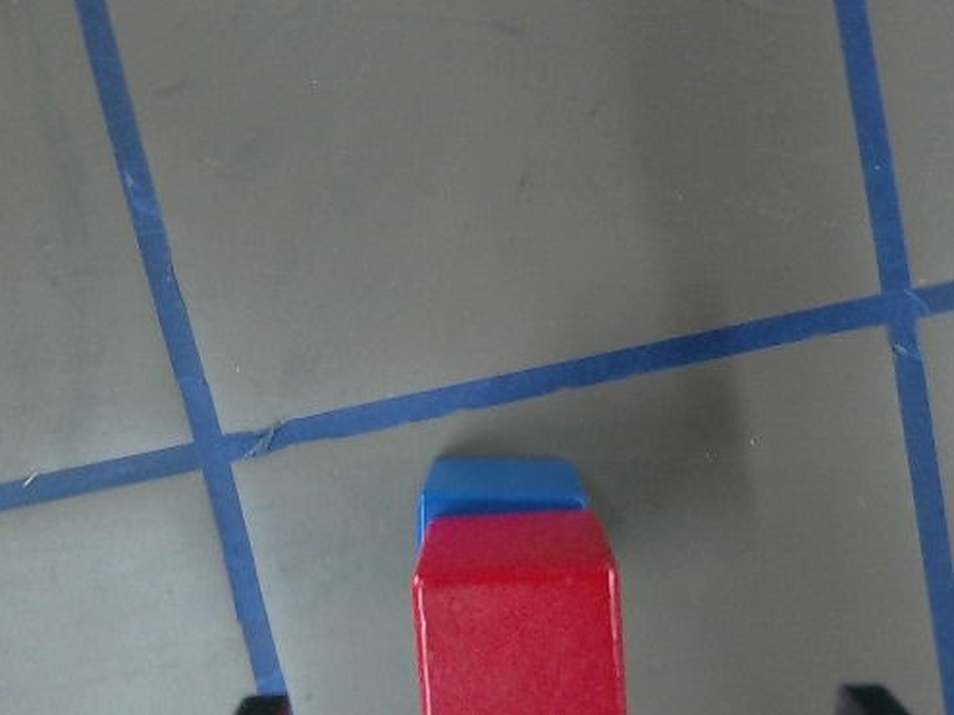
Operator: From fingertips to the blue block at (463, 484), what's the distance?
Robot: around 11.8 centimetres
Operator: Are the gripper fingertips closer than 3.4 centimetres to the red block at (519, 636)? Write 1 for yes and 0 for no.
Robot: 0
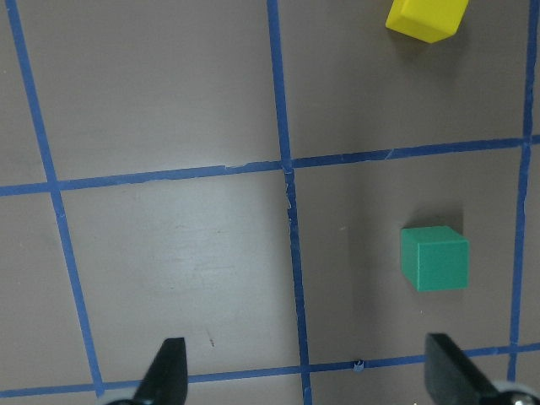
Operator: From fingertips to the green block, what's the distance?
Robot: around 24.8 centimetres
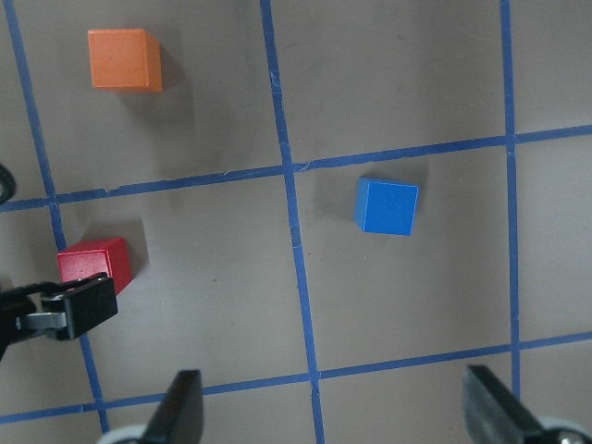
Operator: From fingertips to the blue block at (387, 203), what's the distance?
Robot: around 27.2 centimetres
